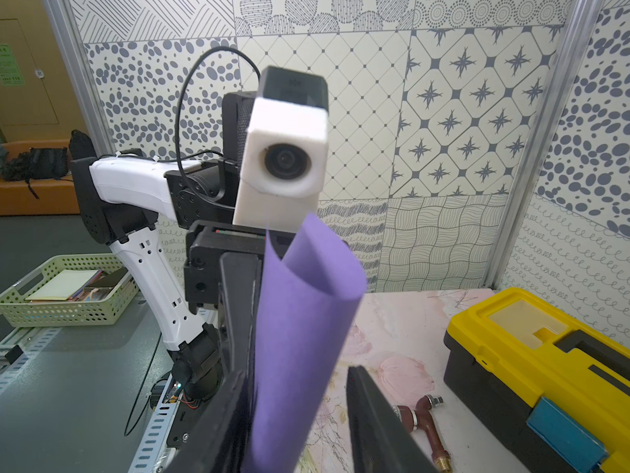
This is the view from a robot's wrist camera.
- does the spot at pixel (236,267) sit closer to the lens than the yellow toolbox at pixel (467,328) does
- Yep.
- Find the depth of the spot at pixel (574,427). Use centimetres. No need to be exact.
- 36 centimetres.
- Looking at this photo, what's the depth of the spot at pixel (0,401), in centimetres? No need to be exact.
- 49 centimetres.
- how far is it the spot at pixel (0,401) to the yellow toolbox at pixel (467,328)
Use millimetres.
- 908 millimetres.
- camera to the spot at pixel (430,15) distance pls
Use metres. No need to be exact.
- 0.54 metres.
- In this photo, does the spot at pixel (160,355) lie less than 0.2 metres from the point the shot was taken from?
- Nope.
